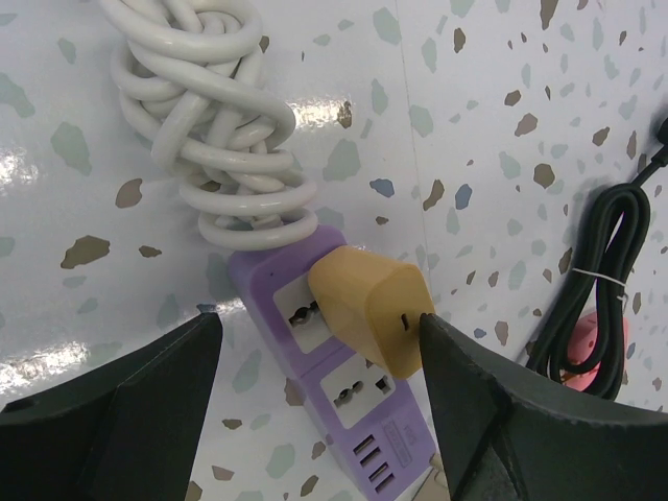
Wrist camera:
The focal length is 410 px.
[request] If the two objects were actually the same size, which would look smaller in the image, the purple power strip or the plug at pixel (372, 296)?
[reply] the purple power strip
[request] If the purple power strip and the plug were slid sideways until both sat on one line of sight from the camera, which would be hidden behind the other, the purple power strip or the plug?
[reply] the purple power strip
